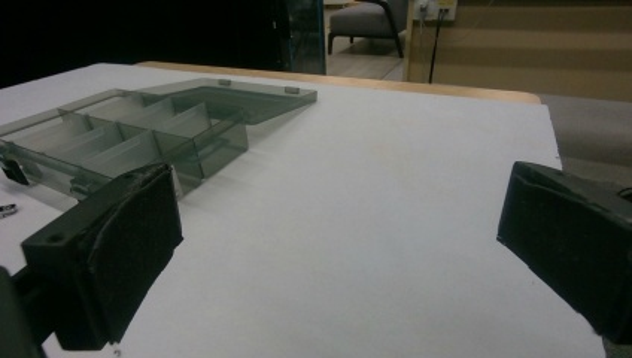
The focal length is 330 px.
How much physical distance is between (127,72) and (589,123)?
87.10 inches

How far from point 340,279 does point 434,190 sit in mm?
108

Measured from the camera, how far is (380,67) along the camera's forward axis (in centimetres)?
284.6

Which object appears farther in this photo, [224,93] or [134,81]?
[134,81]

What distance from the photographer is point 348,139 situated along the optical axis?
323 millimetres

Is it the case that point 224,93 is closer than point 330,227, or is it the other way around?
point 330,227

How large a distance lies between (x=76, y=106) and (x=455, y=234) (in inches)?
15.09

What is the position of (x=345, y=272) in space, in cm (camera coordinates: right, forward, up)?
(1.7, 18.5, -5.3)

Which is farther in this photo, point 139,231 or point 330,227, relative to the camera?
point 330,227

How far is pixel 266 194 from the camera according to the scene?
0.254 meters

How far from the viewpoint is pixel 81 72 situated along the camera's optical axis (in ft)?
2.082

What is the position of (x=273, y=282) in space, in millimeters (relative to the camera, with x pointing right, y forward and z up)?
(-24, 182, -59)

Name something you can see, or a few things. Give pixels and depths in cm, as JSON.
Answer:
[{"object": "box", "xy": [134, 137], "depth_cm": 25.7}]

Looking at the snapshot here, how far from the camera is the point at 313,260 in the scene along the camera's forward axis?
194 mm

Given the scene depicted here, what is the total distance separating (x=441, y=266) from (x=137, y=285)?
159 mm

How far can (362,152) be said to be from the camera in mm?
298

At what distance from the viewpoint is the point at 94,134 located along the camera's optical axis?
0.899ft

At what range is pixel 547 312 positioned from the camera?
0.504ft
